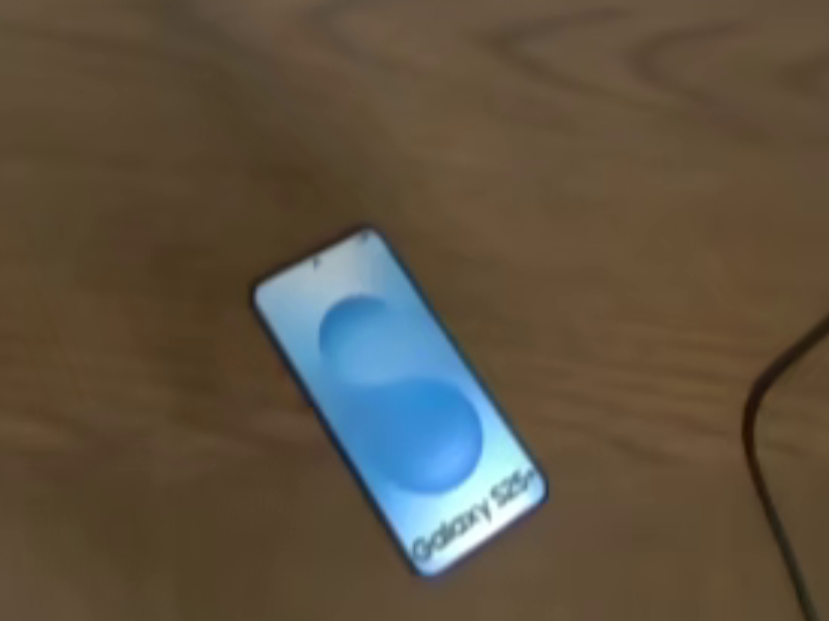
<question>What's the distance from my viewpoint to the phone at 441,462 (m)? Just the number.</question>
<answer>0.446</answer>
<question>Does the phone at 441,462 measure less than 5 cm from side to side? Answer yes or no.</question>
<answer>No.</answer>
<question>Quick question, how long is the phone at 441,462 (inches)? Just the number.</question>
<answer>6.1</answer>
